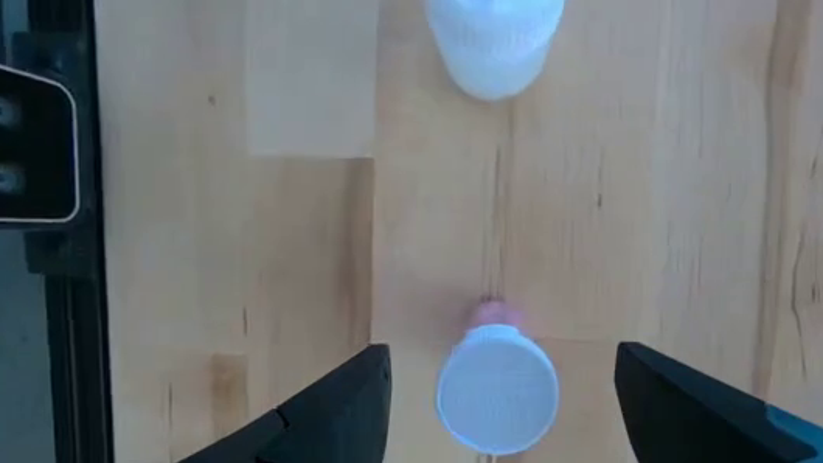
Quick one: lateral offset from the jaws to the pink bottle at pixel x=496, y=395?
4 mm left
What's the hand-relative offset to the white bottle at pixel x=493, y=36?
5 mm left; 66 mm up; 21 mm forward
vertical distance from gripper axis to the pink bottle at pixel x=496, y=395 (end-effector frame)?
4 mm down
